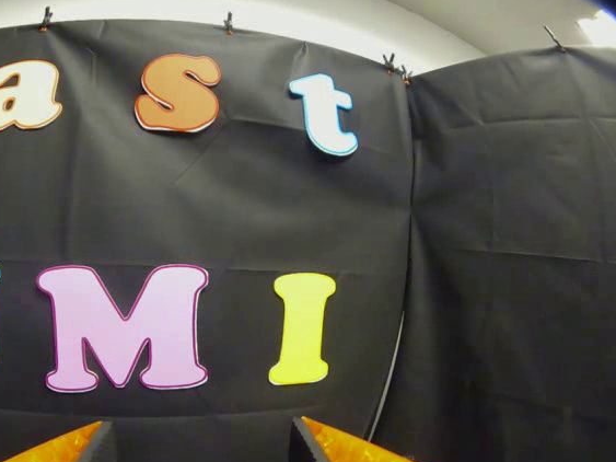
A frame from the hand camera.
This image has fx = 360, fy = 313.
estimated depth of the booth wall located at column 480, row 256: 84.9 centimetres
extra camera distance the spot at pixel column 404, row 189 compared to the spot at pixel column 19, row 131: 48.4 centimetres
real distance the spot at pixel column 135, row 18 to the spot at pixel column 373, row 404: 138.2 centimetres
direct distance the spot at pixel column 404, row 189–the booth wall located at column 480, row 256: 32.2 centimetres
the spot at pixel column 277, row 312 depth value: 77.5 centimetres
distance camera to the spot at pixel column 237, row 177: 78.9 centimetres
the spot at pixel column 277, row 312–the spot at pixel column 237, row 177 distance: 35.5 centimetres
